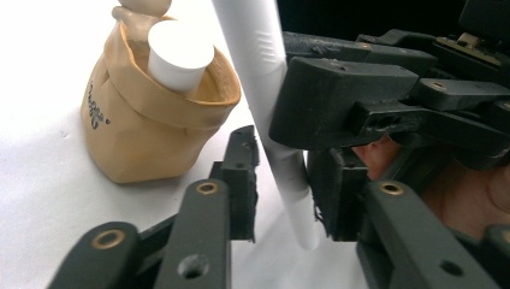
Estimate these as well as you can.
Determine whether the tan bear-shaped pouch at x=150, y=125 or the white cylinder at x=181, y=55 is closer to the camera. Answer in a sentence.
Looking at the tan bear-shaped pouch at x=150, y=125 and the white cylinder at x=181, y=55, the camera sits closer to the white cylinder.

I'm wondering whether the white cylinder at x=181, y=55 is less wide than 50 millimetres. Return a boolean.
True

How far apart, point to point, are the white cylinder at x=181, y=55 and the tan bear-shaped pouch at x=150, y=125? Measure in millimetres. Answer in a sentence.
Going straight from the white cylinder at x=181, y=55 to the tan bear-shaped pouch at x=150, y=125 covers 39 millimetres.

